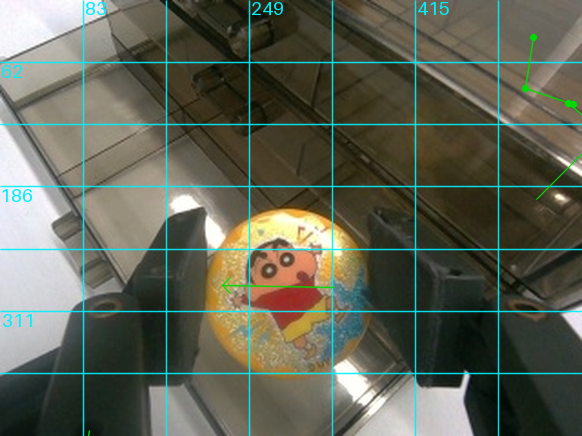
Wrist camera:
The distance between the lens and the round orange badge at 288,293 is 8.7 cm.
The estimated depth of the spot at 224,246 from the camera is 9.0 cm.
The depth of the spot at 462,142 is 9.2 cm.
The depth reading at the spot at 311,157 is 13.9 cm.
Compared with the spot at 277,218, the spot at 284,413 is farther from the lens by 5.2 cm.
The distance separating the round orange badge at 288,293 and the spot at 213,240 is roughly 9.2 cm.
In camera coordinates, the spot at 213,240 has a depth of 17.2 cm.
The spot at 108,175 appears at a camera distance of 18.3 cm.
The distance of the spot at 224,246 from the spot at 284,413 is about 8.4 cm.
